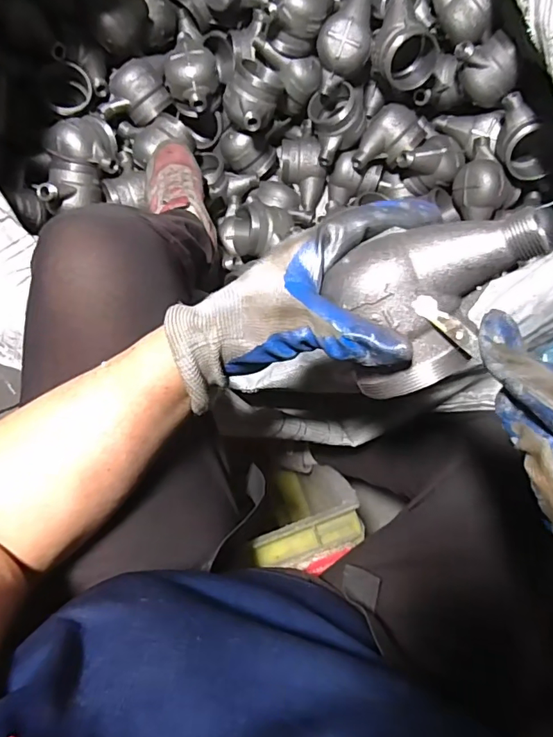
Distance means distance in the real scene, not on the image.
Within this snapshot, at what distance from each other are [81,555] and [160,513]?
5.7 cm

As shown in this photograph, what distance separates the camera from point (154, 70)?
723 millimetres

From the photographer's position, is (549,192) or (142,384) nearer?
(142,384)

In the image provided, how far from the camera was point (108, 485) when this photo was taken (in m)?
0.284

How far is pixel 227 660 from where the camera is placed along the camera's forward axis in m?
0.216

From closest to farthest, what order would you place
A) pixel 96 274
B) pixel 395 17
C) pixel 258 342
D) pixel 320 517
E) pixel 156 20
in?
pixel 258 342
pixel 96 274
pixel 320 517
pixel 395 17
pixel 156 20

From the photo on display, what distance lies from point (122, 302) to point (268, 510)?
2.355ft

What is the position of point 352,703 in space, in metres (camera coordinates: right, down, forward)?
(0.035, 0.156, 0.228)

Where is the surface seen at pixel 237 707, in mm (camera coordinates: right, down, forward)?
(-16, 139, 200)

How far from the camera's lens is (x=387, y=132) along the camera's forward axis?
29.60 inches

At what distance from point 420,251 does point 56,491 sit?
23.8 cm

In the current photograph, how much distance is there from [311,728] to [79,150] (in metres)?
0.733

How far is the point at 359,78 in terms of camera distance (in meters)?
0.731

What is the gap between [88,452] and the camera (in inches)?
10.73

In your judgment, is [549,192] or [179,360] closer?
[179,360]

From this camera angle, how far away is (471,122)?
0.763 metres

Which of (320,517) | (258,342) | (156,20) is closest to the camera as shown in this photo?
(258,342)

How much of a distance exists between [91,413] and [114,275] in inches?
3.44

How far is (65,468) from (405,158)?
0.687 metres

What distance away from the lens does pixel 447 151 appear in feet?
2.476

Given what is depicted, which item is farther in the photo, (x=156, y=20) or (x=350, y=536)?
(x=156, y=20)

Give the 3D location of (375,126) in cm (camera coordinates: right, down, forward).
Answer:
(15.8, -38.6, 76.2)

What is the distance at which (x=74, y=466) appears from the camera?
0.271m
